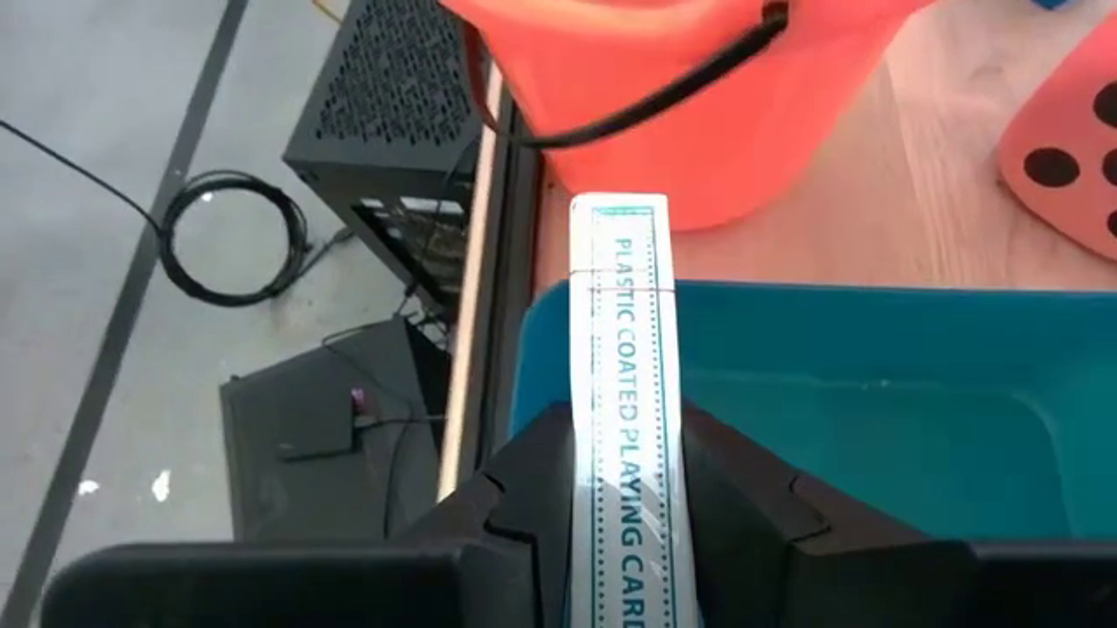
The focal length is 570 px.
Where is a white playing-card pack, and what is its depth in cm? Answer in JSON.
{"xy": [620, 351], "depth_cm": 9.8}
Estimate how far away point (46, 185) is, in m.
1.485
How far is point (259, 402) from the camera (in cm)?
63.5
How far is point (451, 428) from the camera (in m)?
0.225
